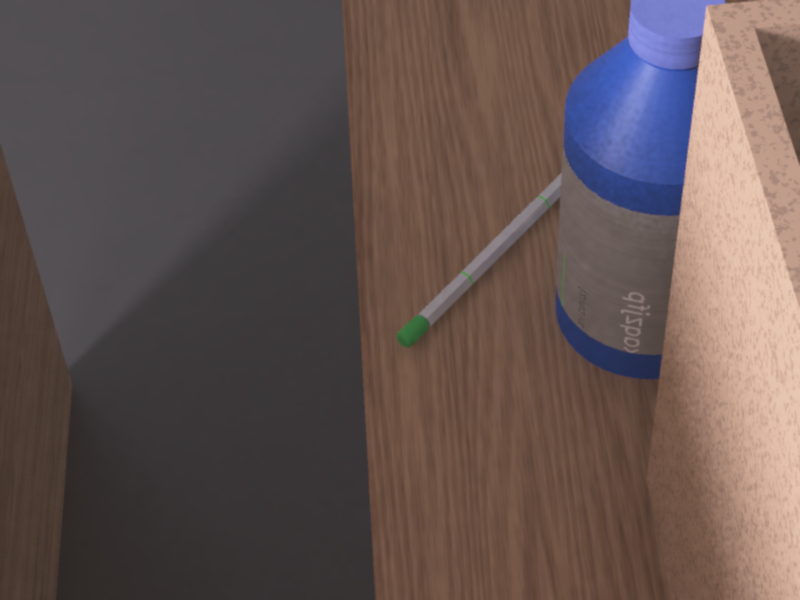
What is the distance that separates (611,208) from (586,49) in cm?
19.5

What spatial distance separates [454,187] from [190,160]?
1.167 meters

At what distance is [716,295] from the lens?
48.0cm

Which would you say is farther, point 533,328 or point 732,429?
point 533,328

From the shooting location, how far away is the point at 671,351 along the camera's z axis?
21.84 inches

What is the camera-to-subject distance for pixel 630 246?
1.974 ft

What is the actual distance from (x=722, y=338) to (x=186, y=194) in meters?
1.390

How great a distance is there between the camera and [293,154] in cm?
185.9

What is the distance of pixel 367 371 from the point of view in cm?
66.3

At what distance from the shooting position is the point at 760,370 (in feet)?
1.431

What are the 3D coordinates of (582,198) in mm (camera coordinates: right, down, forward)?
(62, -35, 603)

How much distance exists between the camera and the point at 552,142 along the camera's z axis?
2.413ft

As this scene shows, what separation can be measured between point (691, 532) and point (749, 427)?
0.103m

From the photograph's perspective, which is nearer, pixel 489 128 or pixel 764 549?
pixel 764 549

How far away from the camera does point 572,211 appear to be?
615 mm

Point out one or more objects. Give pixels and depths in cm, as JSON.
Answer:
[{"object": "pencil", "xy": [478, 266], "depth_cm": 68.5}]

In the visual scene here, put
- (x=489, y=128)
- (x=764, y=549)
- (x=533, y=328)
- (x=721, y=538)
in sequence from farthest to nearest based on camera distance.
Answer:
(x=489, y=128)
(x=533, y=328)
(x=721, y=538)
(x=764, y=549)

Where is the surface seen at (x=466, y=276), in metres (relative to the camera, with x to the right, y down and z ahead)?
(0.026, -0.009, 0.682)
